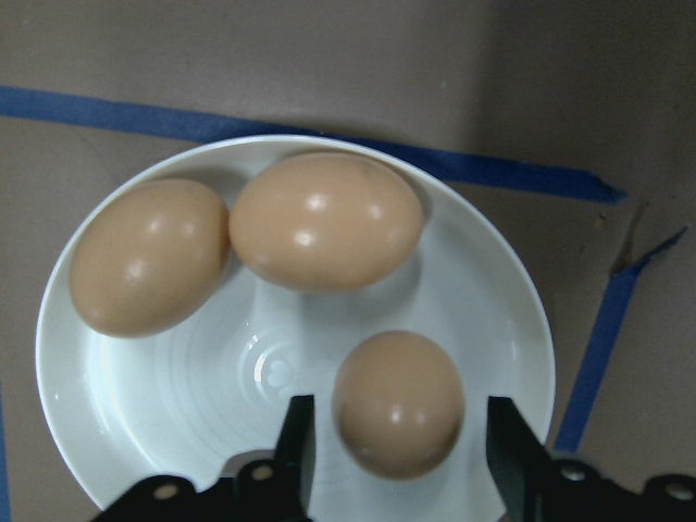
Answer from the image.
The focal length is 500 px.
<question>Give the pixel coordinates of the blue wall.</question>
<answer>no blue wall in view</answer>
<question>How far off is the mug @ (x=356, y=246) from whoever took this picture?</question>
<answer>can't see any mug</answer>
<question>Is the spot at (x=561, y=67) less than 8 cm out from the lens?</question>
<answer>no</answer>
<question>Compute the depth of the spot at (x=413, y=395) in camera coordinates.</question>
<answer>16.3 cm</answer>
